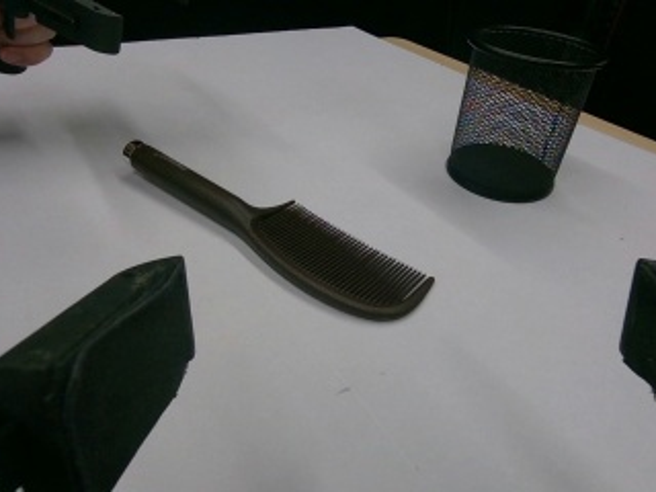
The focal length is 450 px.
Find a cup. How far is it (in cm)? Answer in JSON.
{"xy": [523, 111], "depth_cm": 28.5}
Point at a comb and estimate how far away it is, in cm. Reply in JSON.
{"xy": [283, 234], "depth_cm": 25.3}
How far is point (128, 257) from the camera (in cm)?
24.0
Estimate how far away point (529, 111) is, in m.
0.284
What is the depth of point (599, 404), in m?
0.191
